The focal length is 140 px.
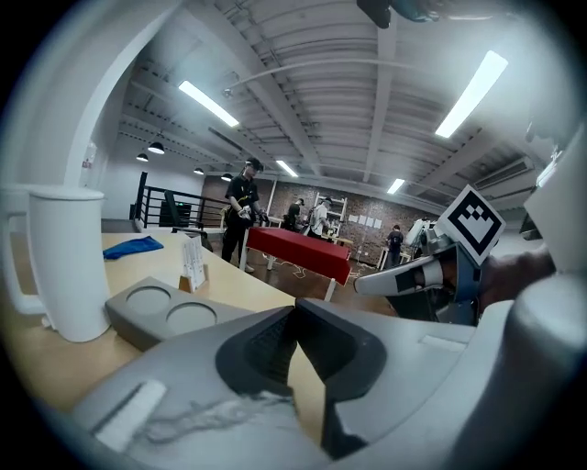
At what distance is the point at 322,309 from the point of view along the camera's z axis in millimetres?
81

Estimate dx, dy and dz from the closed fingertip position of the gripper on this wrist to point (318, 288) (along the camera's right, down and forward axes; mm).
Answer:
(365, 816, 1944)

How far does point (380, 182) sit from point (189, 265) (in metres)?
5.106

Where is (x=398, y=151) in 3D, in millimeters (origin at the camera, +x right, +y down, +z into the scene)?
(2194, -1714, 2288)

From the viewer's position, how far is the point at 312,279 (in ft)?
7.740

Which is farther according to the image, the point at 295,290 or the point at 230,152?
the point at 230,152

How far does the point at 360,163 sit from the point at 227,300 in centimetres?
428.8

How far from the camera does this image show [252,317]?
0.076 metres

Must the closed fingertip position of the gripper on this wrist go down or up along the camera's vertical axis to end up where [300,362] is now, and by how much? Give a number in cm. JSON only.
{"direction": "down", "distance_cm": 18.8}

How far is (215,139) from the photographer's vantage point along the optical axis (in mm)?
3311

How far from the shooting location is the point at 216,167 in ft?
15.784

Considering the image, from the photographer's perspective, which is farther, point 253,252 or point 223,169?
point 223,169

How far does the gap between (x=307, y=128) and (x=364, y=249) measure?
3.977 m

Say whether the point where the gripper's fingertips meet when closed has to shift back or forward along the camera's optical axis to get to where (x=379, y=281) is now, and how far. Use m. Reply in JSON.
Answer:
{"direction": "forward", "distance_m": 0.039}

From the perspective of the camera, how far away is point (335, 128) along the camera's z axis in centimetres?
237.4

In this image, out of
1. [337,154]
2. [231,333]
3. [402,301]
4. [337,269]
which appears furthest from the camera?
[337,154]

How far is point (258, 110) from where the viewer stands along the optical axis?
2.239 metres

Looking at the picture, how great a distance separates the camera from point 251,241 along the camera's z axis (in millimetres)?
1507

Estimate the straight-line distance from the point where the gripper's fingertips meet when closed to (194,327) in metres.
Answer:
0.176

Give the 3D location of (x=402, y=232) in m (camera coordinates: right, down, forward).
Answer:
(3.629, -0.004, 4.015)

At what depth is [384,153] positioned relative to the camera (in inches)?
101.13

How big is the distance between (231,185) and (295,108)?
1966mm

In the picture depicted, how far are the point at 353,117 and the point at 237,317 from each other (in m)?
2.948

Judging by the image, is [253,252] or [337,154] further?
[337,154]

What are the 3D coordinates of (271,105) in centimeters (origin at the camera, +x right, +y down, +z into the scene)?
(-35.0, -197.0, 167.8)

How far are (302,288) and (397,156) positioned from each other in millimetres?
3379

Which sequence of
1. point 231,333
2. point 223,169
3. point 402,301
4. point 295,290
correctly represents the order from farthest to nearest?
1. point 223,169
2. point 295,290
3. point 402,301
4. point 231,333
